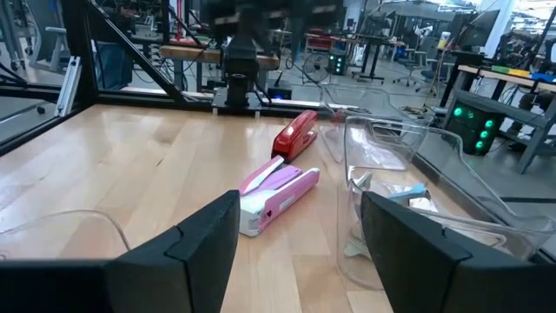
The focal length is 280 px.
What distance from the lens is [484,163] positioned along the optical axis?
277.9cm

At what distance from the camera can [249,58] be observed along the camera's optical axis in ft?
2.20

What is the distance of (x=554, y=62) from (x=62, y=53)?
454.1 cm

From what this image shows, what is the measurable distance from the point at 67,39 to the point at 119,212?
1.682 ft

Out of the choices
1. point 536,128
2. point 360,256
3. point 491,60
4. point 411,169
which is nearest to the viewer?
point 360,256

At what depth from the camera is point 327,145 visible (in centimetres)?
60.3

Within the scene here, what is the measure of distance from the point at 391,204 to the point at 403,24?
4.89 meters

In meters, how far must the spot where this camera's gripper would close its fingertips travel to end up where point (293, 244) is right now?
0.23

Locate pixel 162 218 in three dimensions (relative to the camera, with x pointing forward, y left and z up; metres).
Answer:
(0.339, 0.138, -0.076)

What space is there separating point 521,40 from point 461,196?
3.81 metres

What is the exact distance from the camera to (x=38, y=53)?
7.977 ft

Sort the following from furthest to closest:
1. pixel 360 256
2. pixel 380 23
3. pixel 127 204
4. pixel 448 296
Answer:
pixel 380 23 → pixel 127 204 → pixel 360 256 → pixel 448 296

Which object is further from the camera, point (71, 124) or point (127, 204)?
point (71, 124)

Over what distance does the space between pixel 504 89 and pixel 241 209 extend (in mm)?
4128

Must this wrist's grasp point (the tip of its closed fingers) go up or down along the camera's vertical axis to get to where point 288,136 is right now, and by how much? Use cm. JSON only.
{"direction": "up", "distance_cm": 5.2}

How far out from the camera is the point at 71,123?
0.56 m

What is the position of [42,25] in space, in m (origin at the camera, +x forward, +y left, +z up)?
(2.324, 1.954, 1.079)

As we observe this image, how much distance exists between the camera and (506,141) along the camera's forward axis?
315.7 cm

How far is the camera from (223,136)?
23.15 inches

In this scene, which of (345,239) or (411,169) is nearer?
(345,239)

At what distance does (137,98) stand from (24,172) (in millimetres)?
346

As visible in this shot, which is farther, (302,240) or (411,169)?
(411,169)

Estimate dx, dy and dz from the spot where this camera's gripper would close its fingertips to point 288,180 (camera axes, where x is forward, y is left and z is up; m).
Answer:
(0.290, -0.007, -0.017)

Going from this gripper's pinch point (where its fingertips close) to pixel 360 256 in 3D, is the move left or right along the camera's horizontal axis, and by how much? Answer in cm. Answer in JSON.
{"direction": "right", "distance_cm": 8.4}

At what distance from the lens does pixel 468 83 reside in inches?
138.33

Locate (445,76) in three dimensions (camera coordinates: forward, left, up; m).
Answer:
(3.817, -2.303, 1.071)

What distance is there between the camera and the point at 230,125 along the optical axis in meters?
0.65
